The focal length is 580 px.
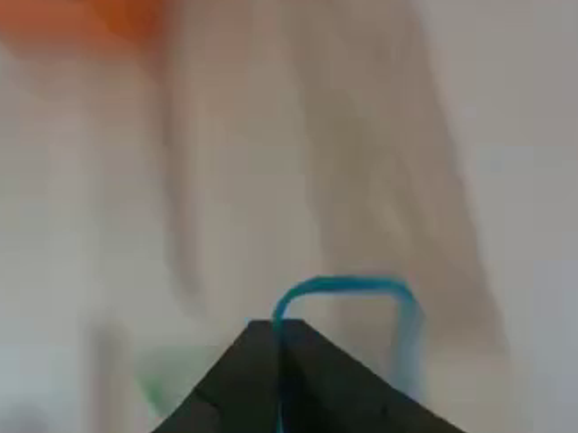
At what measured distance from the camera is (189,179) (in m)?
0.203

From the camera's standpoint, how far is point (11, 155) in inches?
8.92

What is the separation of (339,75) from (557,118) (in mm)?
67

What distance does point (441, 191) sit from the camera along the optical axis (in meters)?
0.181

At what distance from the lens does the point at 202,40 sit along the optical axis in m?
0.220

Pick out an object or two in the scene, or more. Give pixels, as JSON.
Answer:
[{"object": "blue-green rubber band", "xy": [343, 303]}]

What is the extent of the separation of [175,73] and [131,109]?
0.022 metres

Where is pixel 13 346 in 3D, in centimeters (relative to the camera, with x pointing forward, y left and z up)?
(20.0, 10.1, -4.8)

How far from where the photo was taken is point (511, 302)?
0.548 ft

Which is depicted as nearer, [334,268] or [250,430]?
[250,430]

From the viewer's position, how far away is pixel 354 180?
0.189m

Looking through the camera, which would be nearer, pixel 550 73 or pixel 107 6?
pixel 550 73

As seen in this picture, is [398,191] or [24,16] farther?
[24,16]

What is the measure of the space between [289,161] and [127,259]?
66mm

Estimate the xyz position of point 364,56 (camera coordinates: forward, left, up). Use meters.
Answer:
(0.201, -0.025, 0.054)

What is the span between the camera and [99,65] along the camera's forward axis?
229 millimetres

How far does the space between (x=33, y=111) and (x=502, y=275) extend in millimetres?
186

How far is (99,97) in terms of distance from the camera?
0.225 metres
